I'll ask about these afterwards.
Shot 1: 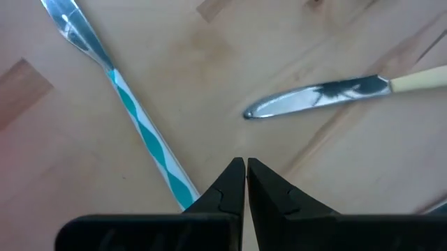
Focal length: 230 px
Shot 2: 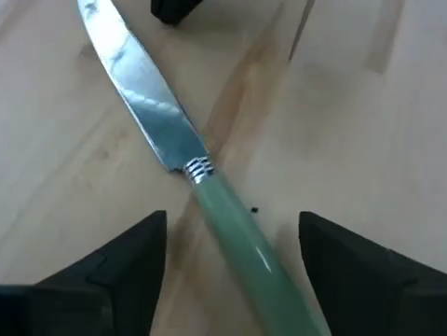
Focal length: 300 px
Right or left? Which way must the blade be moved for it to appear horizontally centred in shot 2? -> right
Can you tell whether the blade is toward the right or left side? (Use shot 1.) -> right
